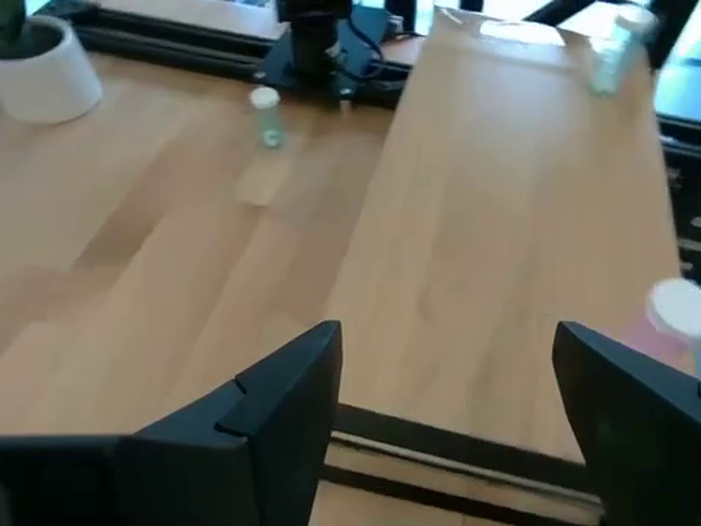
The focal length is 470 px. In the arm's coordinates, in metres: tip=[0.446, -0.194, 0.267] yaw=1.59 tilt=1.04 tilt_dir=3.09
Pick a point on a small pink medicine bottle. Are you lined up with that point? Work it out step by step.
Small pink medicine bottle: at (676, 326)
Spot straight below the gripper: below the picture
Offset right in the picture: about 0.108 m
Offset up in the picture: about 0.047 m
Picture right, in the arm's axes = (cos(yaw), sin(yaw)) = (cos(1.59), sin(1.59)) = (-0.019, 1.000)
Picture up, in the arm's axes = (-sin(yaw), cos(yaw)) = (-1.000, -0.019)
Move = offset right * picture right + offset up * picture up = 0.108 * (-0.019, 1.000) + 0.047 * (-1.000, -0.019) = (-0.049, 0.107) m
New position = tip + move = (0.446, -0.194) + (-0.049, 0.107) = (0.397, -0.087) m
Length of the move = sqrt((-0.049)^2 + 0.107^2) = 0.118 m
Lined up (within 0.02 m)? 0.118 >= 0.02, so no
